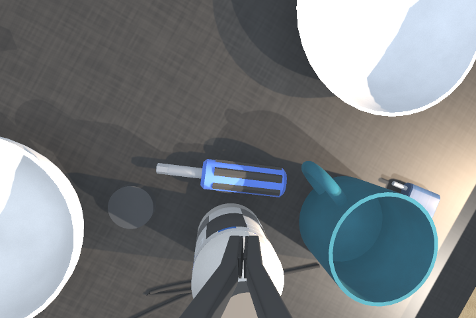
distance from fingertips to the cap seen at 131,206 in centimeters? Reply in plain English. 16 cm.
Along the gripper's pointing direction, how far is the fingertip plane from the mug seen at 368,238 in centimeters? Reply in plain English. Roughly 15 cm.
Should the TCP slide left or right to align with the bowl seen at 25,229? Reply in plain English. The bowl seen at 25,229? left.
How far does the hand have to reach forward to get level with the bowl seen at 25,229 in centimeters? Reply in plain English. About 10 cm along the axis.
How far away from the fingertips is the bowl seen at 391,50 in centimeters? Reply in plain English. Approximately 25 cm.
Left or right of the claw is the bottle seen at 214,248? Reply in plain English. Left, no doubt.
